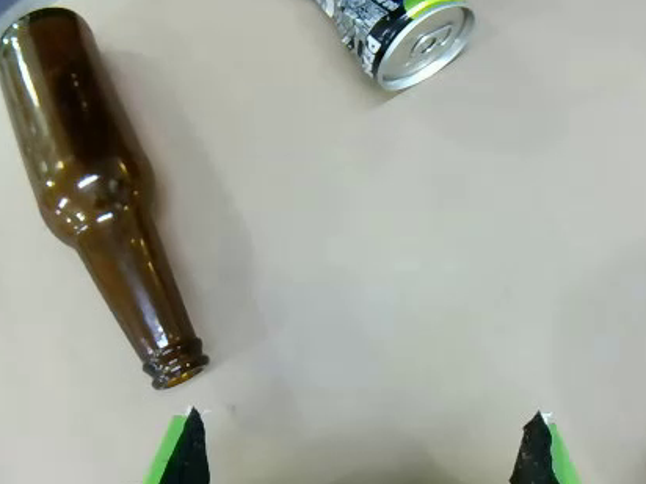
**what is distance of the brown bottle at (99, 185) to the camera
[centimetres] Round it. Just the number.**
23

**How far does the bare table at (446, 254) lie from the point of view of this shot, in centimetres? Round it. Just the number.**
24

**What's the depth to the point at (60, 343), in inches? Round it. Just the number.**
10

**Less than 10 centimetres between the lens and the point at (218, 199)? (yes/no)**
No

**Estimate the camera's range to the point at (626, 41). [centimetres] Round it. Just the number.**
25

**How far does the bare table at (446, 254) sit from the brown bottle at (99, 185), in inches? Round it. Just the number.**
6

